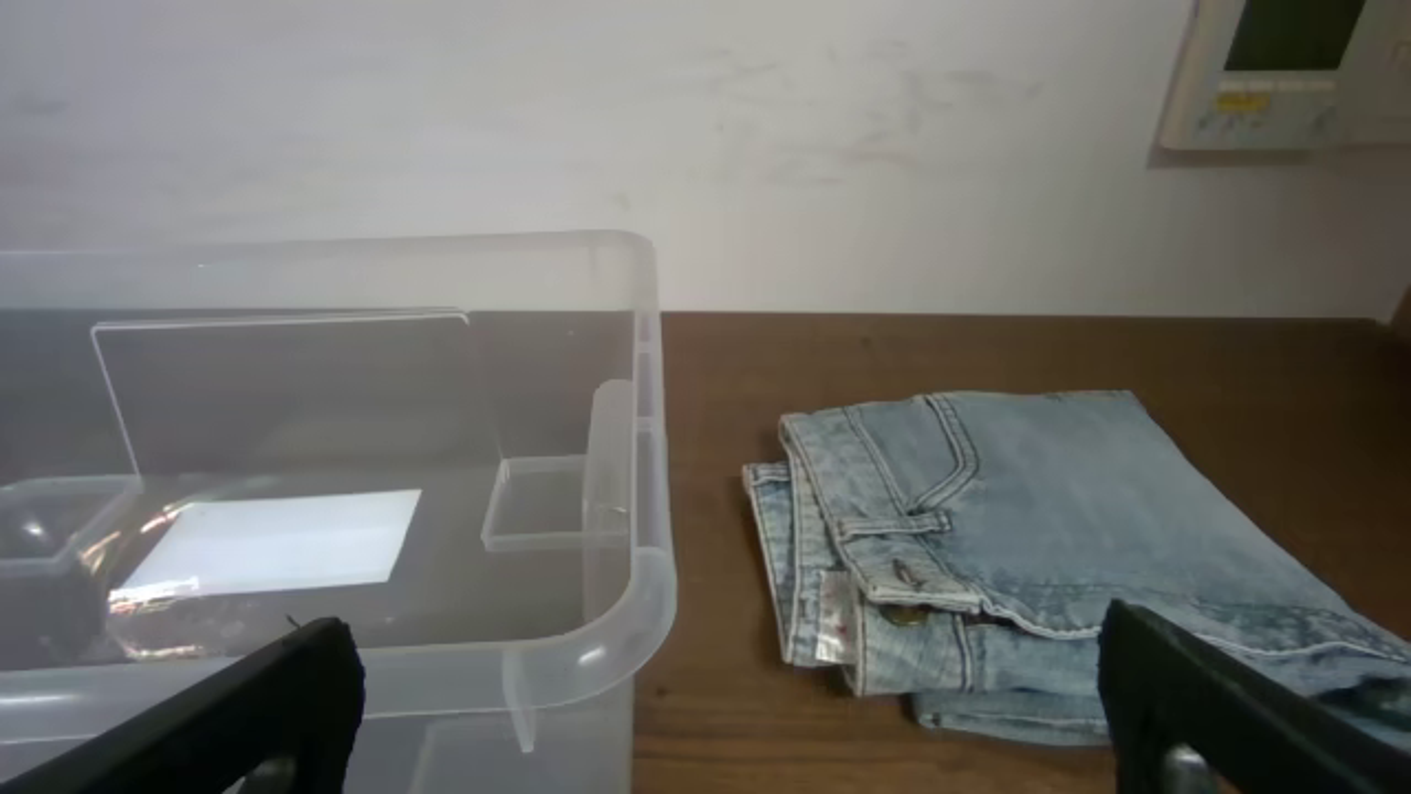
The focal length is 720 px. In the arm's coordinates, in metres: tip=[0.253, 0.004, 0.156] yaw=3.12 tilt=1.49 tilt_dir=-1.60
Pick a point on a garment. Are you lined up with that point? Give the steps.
Garment: at (1002, 508)
Where the gripper would land if it went straight down: below the image
Error right in the image ≈ 0.141 m
Error up in the image ≈ 0.197 m
Image right, in the arm's axes = (cos(yaw), sin(yaw)) = (cos(3.12), sin(3.12)) = (-1.000, 0.022)
Image up, in the arm's axes = (-sin(yaw), cos(yaw)) = (-0.022, -1.000)
Move = error right · image right + error up · image up = 0.141 · (-1.000, 0.022) + 0.197 · (-0.022, -1.000) = (-0.145, -0.194) m
New position = tip + move = (0.253, 0.004) + (-0.145, -0.194) = (0.108, -0.190) m
Distance to move = √((-0.145)² + (-0.194)²) = 0.242 m
Lined up (within 0.02 m)? 0.242 ≥ 0.02, so no
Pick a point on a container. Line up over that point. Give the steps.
Container: at (331, 428)
Where the gripper would land if it went straight down: below the image
Error right in the image ≈ -0.208 m
Error up in the image ≈ 0.276 m
Image right, in the arm's axes = (cos(yaw), sin(yaw)) = (cos(3.12), sin(3.12)) = (-1.000, 0.022)
Image up, in the arm's axes = (-sin(yaw), cos(yaw)) = (-0.022, -1.000)
Move = error right · image right + error up · image up = -0.208 · (-1.000, 0.022) + 0.276 · (-0.022, -1.000) = (0.202, -0.281) m
New position = tip + move = (0.253, 0.004) + (0.202, -0.281) = (0.455, -0.277) m
Distance to move = √(0.202² + (-0.281)²) = 0.346 m
Already lined up (within 0.02 m)? 0.346 ≥ 0.02, so no
